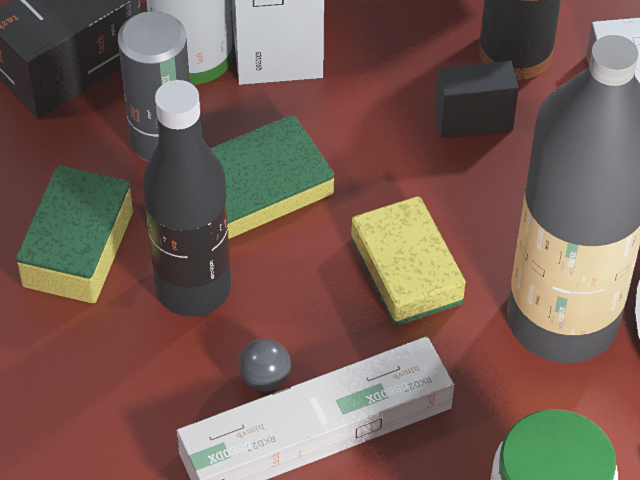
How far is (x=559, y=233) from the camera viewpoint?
1357mm

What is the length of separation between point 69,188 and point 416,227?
10.82 inches

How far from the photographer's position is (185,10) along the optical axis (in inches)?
61.70

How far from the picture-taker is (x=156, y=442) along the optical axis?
144.2 centimetres

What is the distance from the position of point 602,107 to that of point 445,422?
302 mm

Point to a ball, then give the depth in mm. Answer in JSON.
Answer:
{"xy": [264, 364], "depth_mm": 1439}

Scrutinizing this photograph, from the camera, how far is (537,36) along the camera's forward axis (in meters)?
1.61

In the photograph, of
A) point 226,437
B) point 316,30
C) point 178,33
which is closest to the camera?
point 226,437

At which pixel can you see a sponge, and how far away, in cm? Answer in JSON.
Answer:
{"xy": [75, 234], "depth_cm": 150.2}

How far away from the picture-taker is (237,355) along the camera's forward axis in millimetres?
1487

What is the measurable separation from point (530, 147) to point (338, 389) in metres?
0.30

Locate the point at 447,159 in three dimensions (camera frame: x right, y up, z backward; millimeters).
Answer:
(105, 66, -1598)

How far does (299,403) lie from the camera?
55.91 inches

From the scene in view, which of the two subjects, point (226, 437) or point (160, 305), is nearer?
point (226, 437)

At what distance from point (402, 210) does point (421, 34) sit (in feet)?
0.70

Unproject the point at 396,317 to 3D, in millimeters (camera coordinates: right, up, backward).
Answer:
(59, -60, -1493)

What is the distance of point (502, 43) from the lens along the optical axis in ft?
5.30

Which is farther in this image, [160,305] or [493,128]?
[493,128]

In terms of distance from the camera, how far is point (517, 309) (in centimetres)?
147.0
